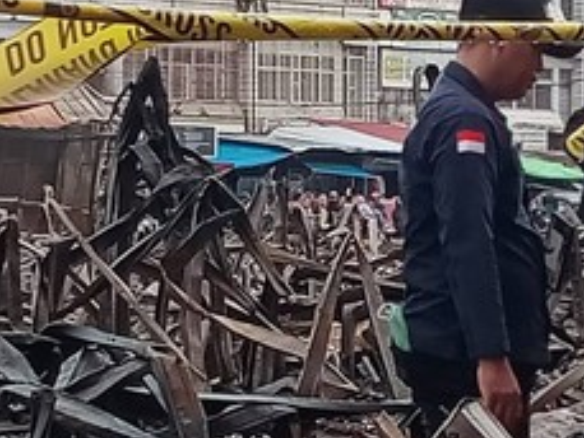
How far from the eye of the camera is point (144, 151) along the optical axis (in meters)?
8.93

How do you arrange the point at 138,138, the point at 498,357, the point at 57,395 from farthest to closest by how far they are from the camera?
the point at 138,138, the point at 57,395, the point at 498,357

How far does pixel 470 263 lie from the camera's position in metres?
3.81

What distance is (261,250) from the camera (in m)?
8.75

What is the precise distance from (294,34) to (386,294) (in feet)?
20.6

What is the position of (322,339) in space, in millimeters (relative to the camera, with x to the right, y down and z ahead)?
(117, 465, 6757)

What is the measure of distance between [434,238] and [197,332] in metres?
4.17

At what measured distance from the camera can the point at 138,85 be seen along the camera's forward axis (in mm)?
8867

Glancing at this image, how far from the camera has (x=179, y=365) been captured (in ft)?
17.6

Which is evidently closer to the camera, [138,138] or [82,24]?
[82,24]

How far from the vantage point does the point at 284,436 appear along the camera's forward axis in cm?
521

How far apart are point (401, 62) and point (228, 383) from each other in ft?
143

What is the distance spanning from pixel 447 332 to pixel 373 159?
35530 mm

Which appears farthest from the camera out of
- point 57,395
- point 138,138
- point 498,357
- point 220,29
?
point 138,138

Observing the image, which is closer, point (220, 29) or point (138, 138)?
point (220, 29)

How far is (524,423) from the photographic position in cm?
395

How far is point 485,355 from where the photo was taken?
377 cm

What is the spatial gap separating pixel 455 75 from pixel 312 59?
47.6 m

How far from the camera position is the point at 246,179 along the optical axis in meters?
31.4

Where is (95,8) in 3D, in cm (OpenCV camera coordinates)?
(-22, -24, 206)

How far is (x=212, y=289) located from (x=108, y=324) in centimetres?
52

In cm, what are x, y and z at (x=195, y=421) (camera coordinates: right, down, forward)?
(-28, 60, 519)

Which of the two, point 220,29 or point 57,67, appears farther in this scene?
point 57,67
